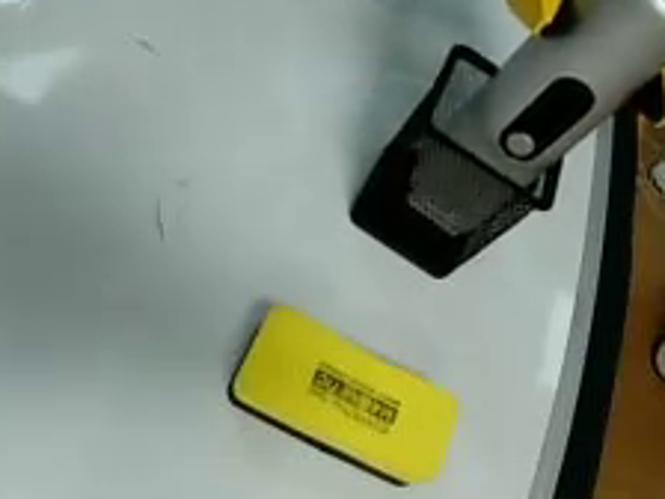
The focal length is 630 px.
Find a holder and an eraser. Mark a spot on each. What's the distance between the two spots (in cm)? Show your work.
Holder: at (449, 173), depth: about 29.6 cm
Eraser: at (339, 393), depth: about 29.3 cm
Difference across the image: about 12.0 cm
Depth difference = 29.6 - 29.3 = 0.3 cm
Distance = sqrt(difference across the image^2 + depth difference^2) = sqrt(12.0^2 + 0.3^2) = 12.0 cm
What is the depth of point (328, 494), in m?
0.292
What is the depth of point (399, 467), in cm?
28.2
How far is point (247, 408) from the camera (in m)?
0.288
